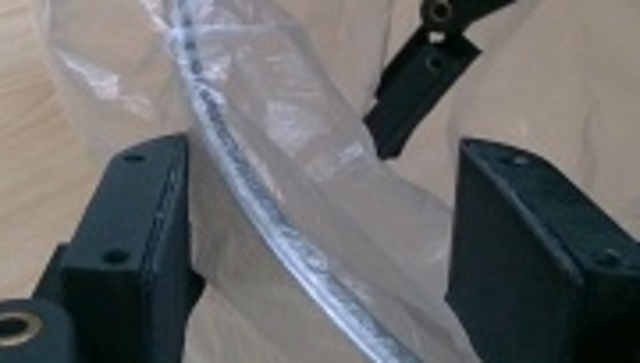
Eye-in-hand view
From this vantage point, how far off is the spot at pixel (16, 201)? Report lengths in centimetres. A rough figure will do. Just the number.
26
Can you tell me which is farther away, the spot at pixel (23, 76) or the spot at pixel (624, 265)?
spot at pixel (23, 76)
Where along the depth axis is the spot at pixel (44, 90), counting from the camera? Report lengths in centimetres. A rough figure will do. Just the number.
30
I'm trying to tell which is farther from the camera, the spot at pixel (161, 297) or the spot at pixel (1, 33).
spot at pixel (1, 33)
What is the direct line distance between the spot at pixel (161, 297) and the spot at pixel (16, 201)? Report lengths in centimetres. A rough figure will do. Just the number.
21
